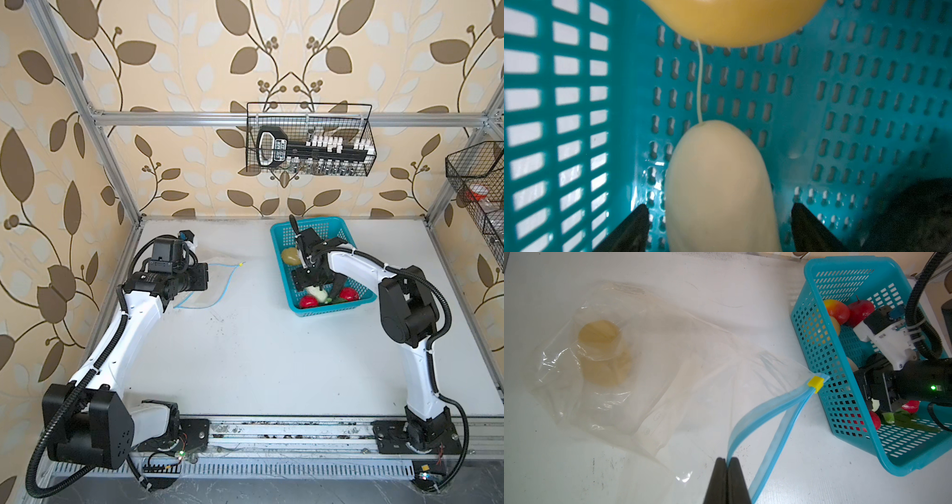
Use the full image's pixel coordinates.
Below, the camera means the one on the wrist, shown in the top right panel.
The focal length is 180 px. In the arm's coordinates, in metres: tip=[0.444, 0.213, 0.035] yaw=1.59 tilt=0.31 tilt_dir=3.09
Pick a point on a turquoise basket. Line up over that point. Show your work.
Turquoise basket: at (627, 74)
Going straight down, the gripper lands at: (718, 194)
Offset right in the image ≈ -0.048 m
Offset up in the image ≈ 0.069 m
Image right, in the arm's axes = (cos(yaw), sin(yaw)) = (cos(1.59), sin(1.59)) = (-0.019, 1.000)
Image up, in the arm's axes = (-sin(yaw), cos(yaw)) = (-1.000, -0.019)
Move = offset right × image right + offset up × image up = -0.048 × (-0.019, 1.000) + 0.069 × (-1.000, -0.019) = (-0.068, -0.049) m
Target = tip + move = (0.444, 0.213) + (-0.068, -0.049) = (0.376, 0.164) m
Distance to move = √((-0.068)² + (-0.049)²) = 0.084 m
Lined up to begin with (within 0.02 m)? 0.084 ≥ 0.02, so no
